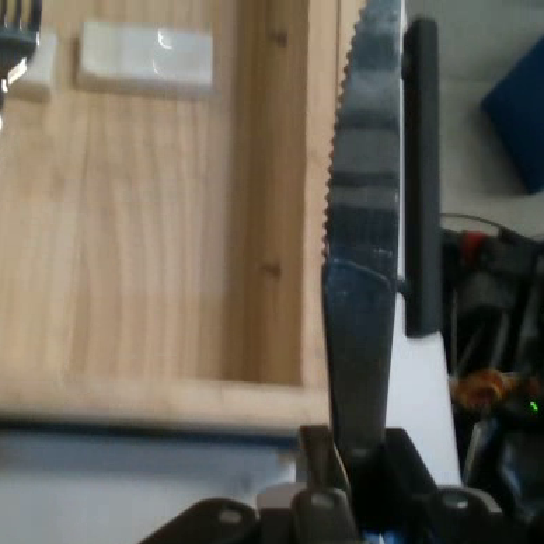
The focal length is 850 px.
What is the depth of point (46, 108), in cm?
48.9
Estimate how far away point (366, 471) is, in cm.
17.3
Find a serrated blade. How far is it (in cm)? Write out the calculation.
Location: (365, 171)
Endpoints: (327, 228), (398, 232)
Size in the image = √((398 − 327)² + (232 − 228)²) = 71 px
Actual size ≈ 1.4 cm
Depth = focal length × actual size ÷ size in the image = 850 × 1.4 ÷ 71 = 16.8 cm
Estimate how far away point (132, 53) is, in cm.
48.9
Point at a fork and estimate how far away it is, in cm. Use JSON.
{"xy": [7, 35], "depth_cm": 47.5}
